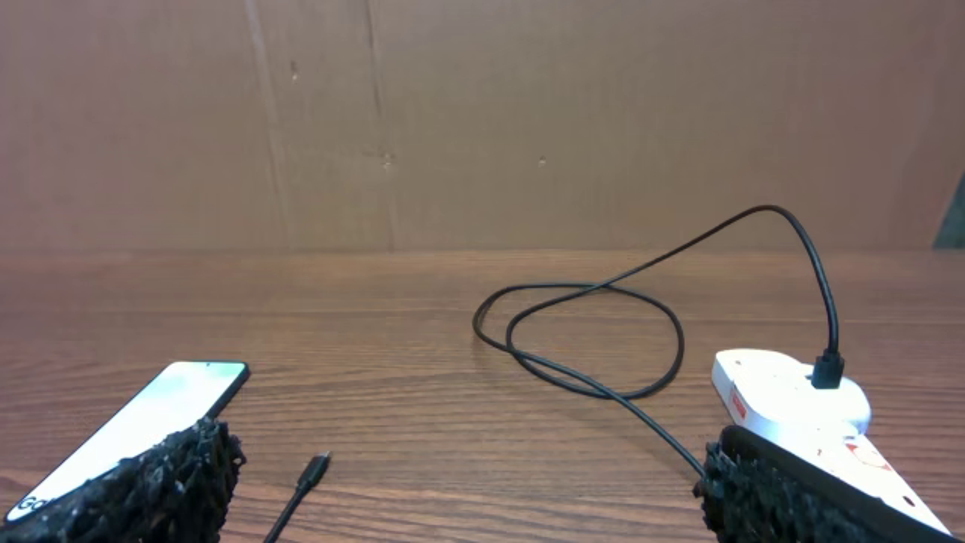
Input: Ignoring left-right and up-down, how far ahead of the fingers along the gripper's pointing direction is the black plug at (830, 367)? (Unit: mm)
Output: Something like 167 mm.
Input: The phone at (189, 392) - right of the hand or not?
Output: No
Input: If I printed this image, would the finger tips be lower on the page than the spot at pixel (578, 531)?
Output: No.
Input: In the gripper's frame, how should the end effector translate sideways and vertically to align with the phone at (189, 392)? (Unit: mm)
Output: Move the gripper 232 mm left and 179 mm down.
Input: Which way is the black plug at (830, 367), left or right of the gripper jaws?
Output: Hmm, right.
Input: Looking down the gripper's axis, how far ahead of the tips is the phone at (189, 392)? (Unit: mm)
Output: 238 mm ahead.
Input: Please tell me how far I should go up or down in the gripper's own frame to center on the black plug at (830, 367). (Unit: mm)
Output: It's 100 mm down.
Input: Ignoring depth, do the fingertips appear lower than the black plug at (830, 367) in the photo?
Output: Yes.
